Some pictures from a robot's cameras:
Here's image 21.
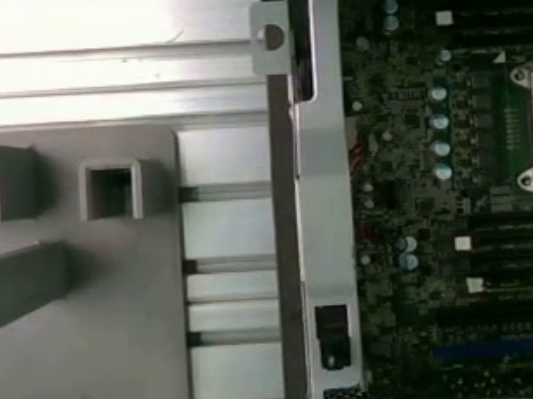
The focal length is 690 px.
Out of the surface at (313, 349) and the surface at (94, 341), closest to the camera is the surface at (313, 349).
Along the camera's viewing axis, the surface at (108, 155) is 0.382 m out.
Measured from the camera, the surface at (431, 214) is 0.357 m away.
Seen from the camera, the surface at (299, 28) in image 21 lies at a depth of 0.227 m.
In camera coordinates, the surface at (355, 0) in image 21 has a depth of 0.355 m.
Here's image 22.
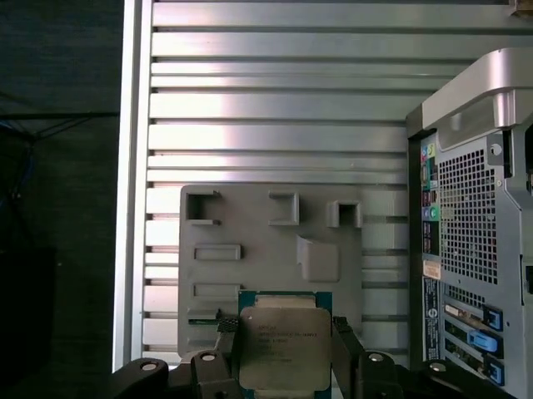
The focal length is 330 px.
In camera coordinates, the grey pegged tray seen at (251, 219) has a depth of 0.397 m.
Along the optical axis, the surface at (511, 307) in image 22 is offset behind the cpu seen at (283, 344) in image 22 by 0.088 m.
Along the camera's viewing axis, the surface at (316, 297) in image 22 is 0.170 m out.
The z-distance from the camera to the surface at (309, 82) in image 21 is 0.227 m.
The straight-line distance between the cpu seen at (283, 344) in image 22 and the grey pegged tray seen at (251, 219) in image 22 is 0.251 m.
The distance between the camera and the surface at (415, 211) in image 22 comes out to 0.383 m.
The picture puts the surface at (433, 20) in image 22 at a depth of 0.414 m.
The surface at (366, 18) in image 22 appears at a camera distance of 0.416 m.
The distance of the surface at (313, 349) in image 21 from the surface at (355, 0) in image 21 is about 0.209 m.
